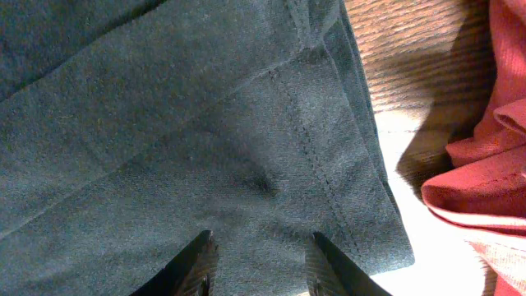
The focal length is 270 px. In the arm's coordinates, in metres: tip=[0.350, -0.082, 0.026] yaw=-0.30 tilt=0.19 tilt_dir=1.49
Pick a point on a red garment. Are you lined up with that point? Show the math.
Red garment: at (475, 194)
Going straight down, the gripper lands at: (263, 204)
Gap right in the picture ≈ 0.082 m
Gap up in the picture ≈ 0.015 m
Picture right, in the arm's axes = (cos(yaw), sin(yaw)) = (cos(-0.30), sin(-0.30)) = (0.955, -0.296)
Picture up, in the arm's axes = (-sin(yaw), cos(yaw)) = (0.296, 0.955)
Move = gap right · picture right + gap up · picture up = 0.082 · (0.955, -0.296) + 0.015 · (0.296, 0.955) = (0.083, -0.010) m
New position = tip + move = (0.350, -0.082) + (0.083, -0.010) = (0.433, -0.092) m
Distance to move = √(0.083² + (-0.010)²) = 0.084 m
Lined up (within 0.02 m)? 0.084 ≥ 0.02, so no
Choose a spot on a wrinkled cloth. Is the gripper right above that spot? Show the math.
Wrinkled cloth: at (186, 122)
Going straight down, the gripper lands at: (263, 204)
Gap right in the picture ≈ -0.035 m
Gap up in the picture ≈ 0.038 m
Picture right, in the arm's axes = (cos(yaw), sin(yaw)) = (cos(-0.30), sin(-0.30)) = (0.955, -0.296)
Picture up, in the arm's axes = (-sin(yaw), cos(yaw)) = (0.296, 0.955)
Move = gap right · picture right + gap up · picture up = -0.035 · (0.955, -0.296) + 0.038 · (0.296, 0.955) = (-0.022, 0.047) m
New position = tip + move = (0.350, -0.082) + (-0.022, 0.047) = (0.328, -0.035) m
Distance to move = √((-0.022)² + 0.047²) = 0.052 m
Lined up (within 0.02 m)? 0.052 ≥ 0.02, so no
